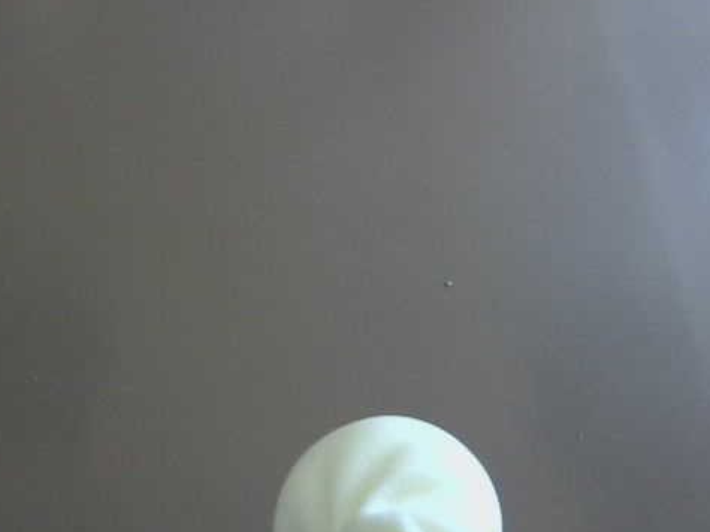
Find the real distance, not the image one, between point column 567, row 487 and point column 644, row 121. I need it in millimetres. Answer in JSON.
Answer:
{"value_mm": 219}
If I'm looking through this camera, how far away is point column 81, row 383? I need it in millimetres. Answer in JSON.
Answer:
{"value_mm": 266}
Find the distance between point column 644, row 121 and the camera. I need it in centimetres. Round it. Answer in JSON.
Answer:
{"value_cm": 41}
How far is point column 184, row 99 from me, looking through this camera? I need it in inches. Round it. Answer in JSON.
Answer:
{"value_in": 12}
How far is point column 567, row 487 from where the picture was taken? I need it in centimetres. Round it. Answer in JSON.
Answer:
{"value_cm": 33}
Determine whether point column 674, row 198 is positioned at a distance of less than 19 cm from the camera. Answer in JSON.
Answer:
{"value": false}
